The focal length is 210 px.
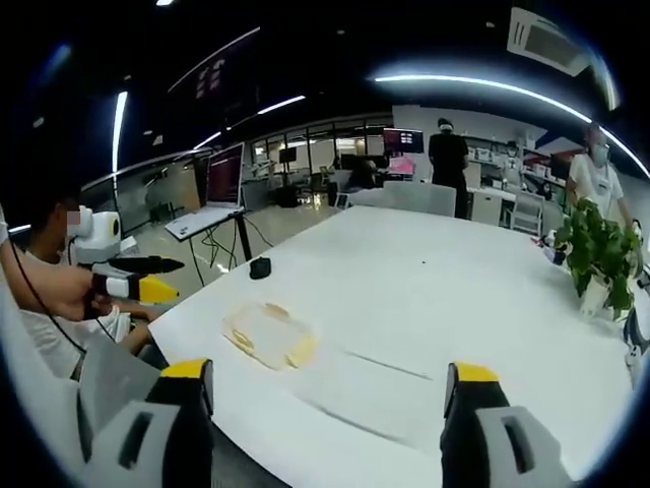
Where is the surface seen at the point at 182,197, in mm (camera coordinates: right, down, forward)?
(-3847, -1640, 4624)

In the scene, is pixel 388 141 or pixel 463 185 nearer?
pixel 463 185

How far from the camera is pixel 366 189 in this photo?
2.63 m

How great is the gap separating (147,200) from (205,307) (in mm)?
5886

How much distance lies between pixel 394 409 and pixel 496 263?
570 millimetres

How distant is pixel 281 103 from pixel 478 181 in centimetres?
399.5

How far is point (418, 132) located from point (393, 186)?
2.12 metres

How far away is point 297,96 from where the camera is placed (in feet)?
11.21

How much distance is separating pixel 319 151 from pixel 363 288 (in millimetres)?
5359

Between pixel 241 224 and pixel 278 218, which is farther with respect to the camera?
pixel 278 218

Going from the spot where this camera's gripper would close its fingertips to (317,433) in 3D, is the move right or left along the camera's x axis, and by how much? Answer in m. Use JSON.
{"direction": "left", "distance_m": 0.022}

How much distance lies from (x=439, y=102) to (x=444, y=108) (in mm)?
181

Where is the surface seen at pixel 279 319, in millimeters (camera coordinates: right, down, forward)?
(-92, 121, 407)

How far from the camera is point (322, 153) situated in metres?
5.03

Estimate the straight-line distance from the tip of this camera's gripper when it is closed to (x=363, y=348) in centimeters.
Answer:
22.7

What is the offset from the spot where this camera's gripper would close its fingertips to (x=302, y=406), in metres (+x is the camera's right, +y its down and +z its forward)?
(-0.044, 0.144, 0.112)

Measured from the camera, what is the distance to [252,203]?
4.54 metres

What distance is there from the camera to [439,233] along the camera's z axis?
0.77 m

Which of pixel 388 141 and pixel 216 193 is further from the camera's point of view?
pixel 388 141

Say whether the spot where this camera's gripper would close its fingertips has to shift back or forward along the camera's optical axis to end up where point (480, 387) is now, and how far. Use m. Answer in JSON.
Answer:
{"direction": "back", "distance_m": 0.070}

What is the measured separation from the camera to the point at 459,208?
6.813ft

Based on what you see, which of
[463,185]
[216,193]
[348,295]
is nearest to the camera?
[348,295]

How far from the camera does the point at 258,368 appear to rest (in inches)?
11.83

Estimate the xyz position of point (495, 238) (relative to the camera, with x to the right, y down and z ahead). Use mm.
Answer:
(721, -88, 701)

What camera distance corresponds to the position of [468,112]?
3032mm

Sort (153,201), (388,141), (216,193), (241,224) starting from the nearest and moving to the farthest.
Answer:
(216,193)
(241,224)
(388,141)
(153,201)

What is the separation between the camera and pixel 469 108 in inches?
117.09
